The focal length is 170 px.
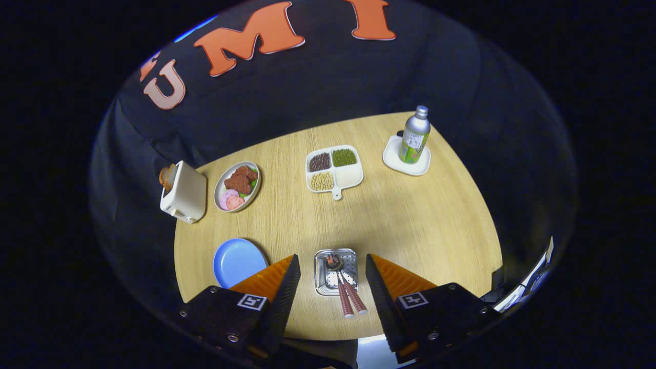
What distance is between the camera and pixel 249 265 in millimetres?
361

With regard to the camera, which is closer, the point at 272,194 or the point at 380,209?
the point at 380,209

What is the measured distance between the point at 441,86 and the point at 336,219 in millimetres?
723

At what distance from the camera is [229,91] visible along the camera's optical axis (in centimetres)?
42.9

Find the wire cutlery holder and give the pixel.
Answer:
[331,276]

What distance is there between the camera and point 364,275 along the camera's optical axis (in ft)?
1.01

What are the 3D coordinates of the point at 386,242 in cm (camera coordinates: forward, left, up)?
(34.3, -12.2, -13.1)

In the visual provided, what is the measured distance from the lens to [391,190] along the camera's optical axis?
405 millimetres

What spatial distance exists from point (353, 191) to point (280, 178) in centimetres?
23.4

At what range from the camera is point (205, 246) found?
0.42 meters

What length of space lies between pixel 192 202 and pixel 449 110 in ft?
3.77

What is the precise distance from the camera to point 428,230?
333 mm

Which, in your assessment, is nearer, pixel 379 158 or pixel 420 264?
pixel 420 264

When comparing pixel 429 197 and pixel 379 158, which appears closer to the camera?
pixel 429 197

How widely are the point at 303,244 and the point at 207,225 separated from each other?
379mm

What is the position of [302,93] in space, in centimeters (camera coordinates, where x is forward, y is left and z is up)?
(50.7, 10.8, 40.8)

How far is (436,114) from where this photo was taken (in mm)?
592

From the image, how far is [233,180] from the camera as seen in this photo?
501mm

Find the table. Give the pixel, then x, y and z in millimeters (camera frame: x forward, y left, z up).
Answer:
(410, 220), at (357, -184, -77)
